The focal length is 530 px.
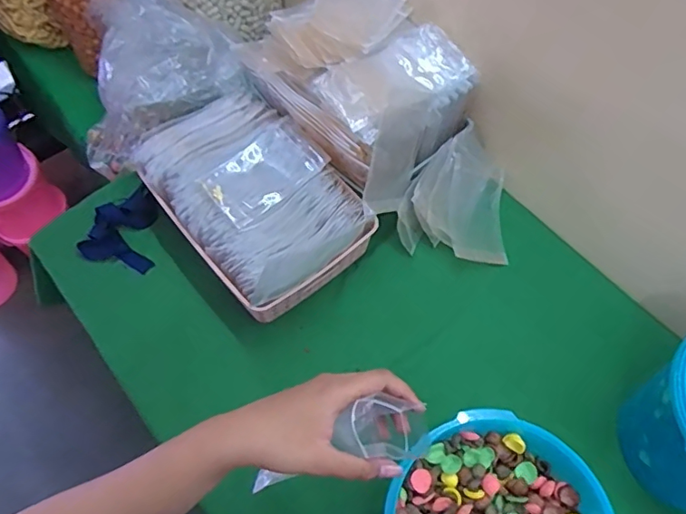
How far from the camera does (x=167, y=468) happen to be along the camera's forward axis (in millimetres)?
399

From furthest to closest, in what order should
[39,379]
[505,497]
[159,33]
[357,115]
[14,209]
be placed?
[39,379], [14,209], [159,33], [357,115], [505,497]

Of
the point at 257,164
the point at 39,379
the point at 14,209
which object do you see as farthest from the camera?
the point at 39,379

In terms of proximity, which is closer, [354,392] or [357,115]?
[354,392]

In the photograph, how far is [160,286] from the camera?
0.799 m

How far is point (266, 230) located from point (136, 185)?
293mm

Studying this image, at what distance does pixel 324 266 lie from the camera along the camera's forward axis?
725mm

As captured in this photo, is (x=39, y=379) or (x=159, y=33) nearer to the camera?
(x=159, y=33)

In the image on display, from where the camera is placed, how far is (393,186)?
0.780 m

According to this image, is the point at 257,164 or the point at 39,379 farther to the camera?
the point at 39,379

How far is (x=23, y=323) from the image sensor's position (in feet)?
5.135

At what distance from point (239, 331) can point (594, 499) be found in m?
0.486

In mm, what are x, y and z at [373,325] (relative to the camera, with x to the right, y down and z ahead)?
(45, 100, 765)

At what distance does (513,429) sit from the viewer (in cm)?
53.7

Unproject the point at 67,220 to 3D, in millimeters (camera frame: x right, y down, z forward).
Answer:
(-426, -56, 825)

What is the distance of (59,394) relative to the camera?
152.4cm

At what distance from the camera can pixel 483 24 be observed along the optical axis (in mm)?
800

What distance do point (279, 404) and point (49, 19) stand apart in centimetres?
113.1

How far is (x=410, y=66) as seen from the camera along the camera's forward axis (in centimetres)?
76.4

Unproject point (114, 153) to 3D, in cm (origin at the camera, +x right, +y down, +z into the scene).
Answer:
(-41.9, -18.9, 98.4)

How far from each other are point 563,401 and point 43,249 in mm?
783

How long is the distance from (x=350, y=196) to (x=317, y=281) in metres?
0.132

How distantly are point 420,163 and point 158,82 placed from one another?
0.465 m
